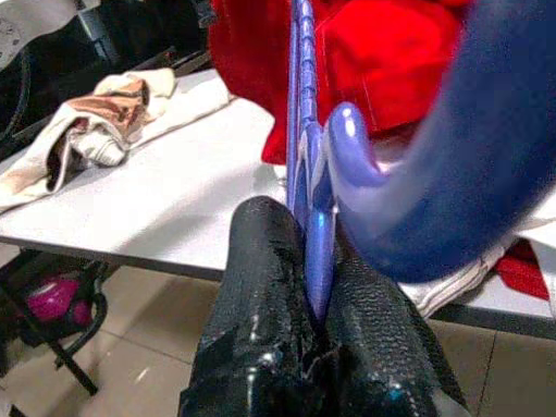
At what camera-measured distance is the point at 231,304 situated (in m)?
0.063

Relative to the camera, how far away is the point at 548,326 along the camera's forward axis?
0.228m

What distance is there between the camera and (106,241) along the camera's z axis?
50.1 centimetres

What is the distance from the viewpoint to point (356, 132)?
0.209 feet

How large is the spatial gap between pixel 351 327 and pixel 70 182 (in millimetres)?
816

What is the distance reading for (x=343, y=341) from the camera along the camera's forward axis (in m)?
0.063

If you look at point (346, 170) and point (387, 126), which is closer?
point (346, 170)

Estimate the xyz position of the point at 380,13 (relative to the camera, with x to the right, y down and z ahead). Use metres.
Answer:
(0.062, -0.119, 0.265)

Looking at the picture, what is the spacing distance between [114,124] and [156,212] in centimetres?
30.0

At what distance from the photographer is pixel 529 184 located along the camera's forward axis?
0.044 m

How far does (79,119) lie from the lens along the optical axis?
72.4 cm

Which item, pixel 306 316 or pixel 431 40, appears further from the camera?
pixel 431 40

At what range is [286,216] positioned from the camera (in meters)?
0.082

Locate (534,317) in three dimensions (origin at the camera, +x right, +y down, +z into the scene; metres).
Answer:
(0.131, 0.055, 0.230)

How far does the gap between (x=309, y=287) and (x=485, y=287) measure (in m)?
0.214

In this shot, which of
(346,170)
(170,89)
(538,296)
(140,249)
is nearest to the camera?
(346,170)

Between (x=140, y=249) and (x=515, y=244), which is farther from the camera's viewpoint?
(x=140, y=249)

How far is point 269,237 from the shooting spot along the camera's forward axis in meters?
0.074

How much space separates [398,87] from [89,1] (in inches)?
7.42

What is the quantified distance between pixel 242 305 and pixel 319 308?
0.046ft

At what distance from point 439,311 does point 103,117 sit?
641 mm

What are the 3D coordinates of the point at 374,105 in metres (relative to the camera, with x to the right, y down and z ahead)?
(0.059, -0.062, 0.266)

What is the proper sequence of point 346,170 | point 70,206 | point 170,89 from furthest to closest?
point 170,89
point 70,206
point 346,170
